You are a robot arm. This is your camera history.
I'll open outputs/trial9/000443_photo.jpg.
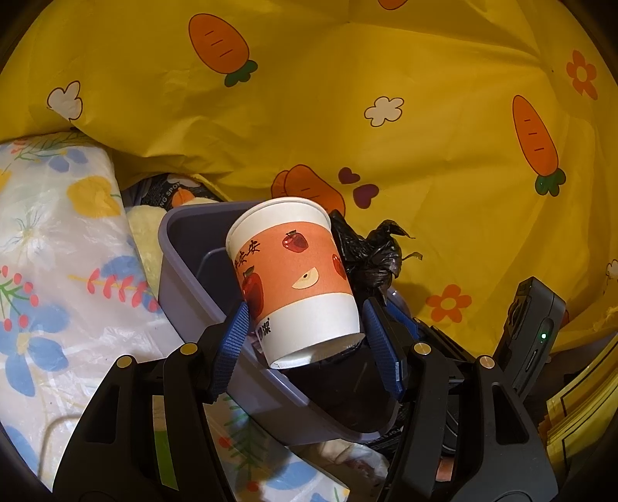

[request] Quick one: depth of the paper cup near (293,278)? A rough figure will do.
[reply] about 10 cm
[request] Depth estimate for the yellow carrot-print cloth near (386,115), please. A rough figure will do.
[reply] about 32 cm
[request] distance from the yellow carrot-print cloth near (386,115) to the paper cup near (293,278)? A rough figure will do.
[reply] about 34 cm
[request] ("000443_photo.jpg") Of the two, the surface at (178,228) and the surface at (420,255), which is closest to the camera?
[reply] the surface at (178,228)
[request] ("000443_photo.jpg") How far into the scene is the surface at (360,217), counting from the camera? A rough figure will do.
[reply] about 42 cm
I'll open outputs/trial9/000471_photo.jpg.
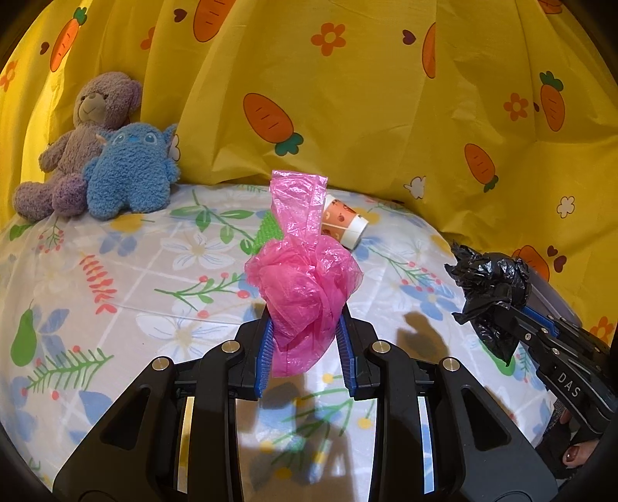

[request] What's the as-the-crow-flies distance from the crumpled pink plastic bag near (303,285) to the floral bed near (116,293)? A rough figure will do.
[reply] about 24 cm
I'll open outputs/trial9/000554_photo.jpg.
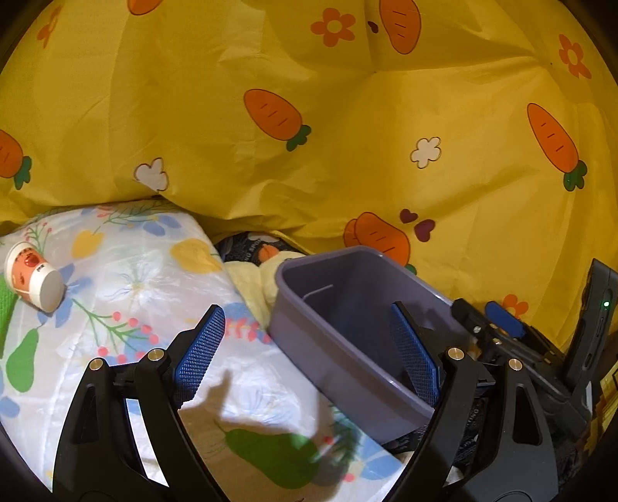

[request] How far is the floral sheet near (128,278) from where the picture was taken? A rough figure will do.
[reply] about 22 cm
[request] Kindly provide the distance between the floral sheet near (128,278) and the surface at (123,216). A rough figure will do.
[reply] about 13 cm
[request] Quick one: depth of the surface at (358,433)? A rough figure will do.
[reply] about 17 cm
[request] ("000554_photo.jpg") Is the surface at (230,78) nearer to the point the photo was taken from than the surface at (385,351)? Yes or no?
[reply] yes
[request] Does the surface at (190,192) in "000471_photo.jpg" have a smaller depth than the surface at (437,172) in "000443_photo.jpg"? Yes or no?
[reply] no
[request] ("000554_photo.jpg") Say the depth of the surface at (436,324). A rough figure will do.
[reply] about 32 cm
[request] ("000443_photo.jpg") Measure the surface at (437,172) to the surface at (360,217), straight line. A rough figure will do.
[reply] about 16 cm
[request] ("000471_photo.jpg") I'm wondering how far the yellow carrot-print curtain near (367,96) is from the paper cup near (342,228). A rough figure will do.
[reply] about 26 cm
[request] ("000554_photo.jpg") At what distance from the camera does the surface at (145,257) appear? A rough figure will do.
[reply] about 26 cm
